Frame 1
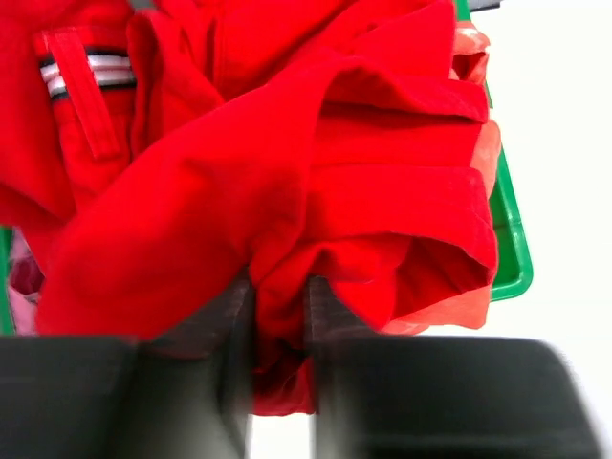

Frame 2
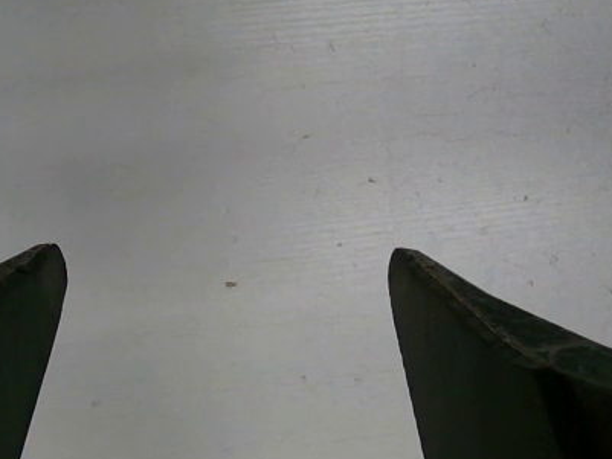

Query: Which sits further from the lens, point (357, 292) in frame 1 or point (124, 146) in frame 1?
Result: point (124, 146) in frame 1
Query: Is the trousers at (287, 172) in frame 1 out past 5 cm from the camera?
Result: yes
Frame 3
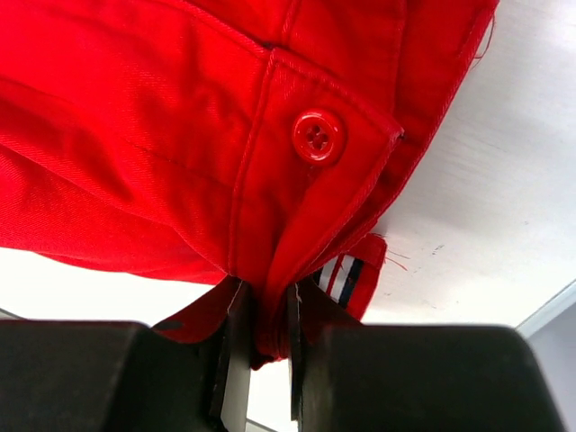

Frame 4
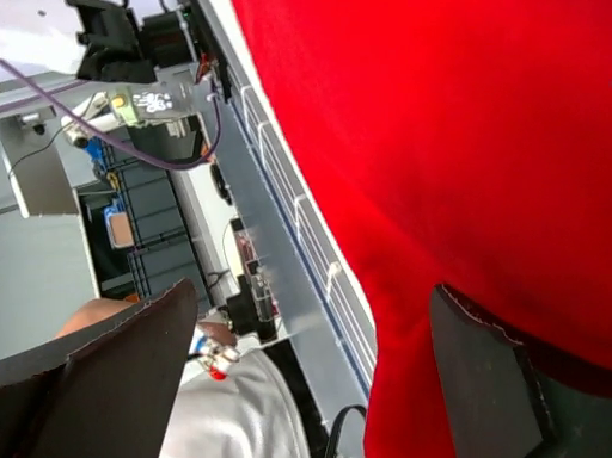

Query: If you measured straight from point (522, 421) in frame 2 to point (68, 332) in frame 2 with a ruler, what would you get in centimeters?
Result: 33.8 cm
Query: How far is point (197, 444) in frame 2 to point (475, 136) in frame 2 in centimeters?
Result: 26.4 cm
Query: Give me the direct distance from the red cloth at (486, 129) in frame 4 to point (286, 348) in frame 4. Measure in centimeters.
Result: 114.3 cm
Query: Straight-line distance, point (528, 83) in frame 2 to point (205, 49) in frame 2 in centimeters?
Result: 18.6 cm
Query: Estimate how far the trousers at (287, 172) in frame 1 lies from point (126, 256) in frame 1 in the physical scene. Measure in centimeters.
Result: 6.3 cm
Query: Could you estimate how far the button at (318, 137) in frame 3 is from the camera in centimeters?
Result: 11.4 cm
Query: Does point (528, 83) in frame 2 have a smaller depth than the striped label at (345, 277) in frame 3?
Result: no
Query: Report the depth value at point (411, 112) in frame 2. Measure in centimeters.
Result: 35.0 cm
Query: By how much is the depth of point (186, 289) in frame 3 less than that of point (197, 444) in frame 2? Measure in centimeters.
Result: 16.5 cm
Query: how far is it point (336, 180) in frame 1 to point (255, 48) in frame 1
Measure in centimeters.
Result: 11.5 cm
